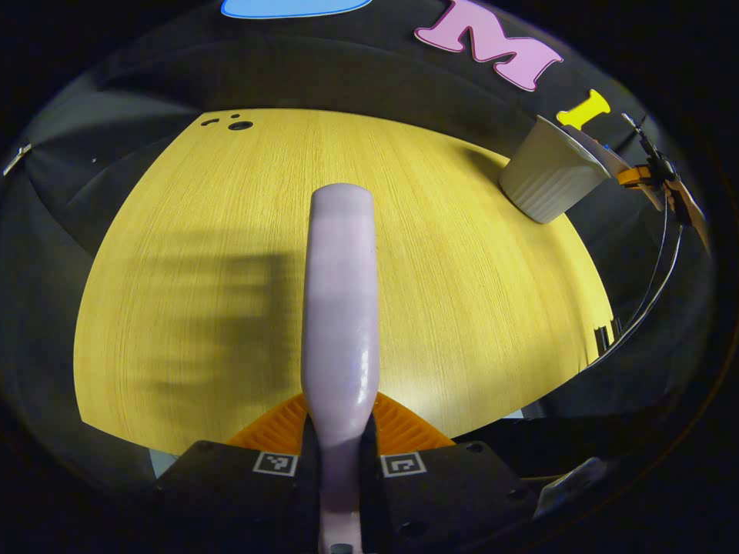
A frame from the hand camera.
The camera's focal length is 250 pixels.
A straight line from the yellow wood-grain tabletop at pixel (461, 307) to the point at (453, 228) would be 13.9 cm long.
Seen from the camera, the yellow wood-grain tabletop at pixel (461, 307) lies at a depth of 28.0 cm.
The z-distance from the camera to the point at (391, 418) is 10.2 cm.
The point at (526, 181) and the point at (391, 418) sit about 51.4 cm from each other.
The distance separating the point at (132, 333) and the point at (517, 139) is roughly 101.7 cm.
The camera's distance to the point at (517, 139) comes out to 57.2 cm.
